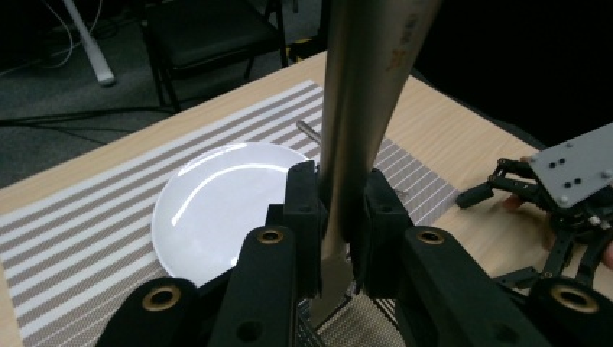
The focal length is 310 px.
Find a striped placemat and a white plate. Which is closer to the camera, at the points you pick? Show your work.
Striped placemat: at (88, 239), depth ≈ 33.0 cm
White plate: at (224, 195), depth ≈ 36.5 cm
Compare the depths: 33.0 < 36.5
Answer: striped placemat
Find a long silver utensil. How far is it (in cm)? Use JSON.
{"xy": [365, 87], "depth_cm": 5.4}
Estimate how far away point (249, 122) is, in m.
0.453
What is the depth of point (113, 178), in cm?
38.1
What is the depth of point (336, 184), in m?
0.079
